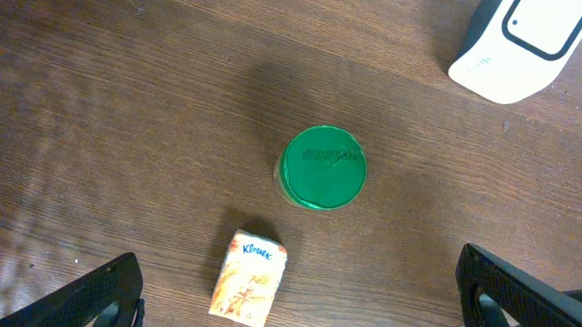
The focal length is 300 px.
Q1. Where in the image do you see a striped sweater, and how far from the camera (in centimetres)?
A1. Not visible.

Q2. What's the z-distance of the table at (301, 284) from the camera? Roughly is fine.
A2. Roughly 30 centimetres.

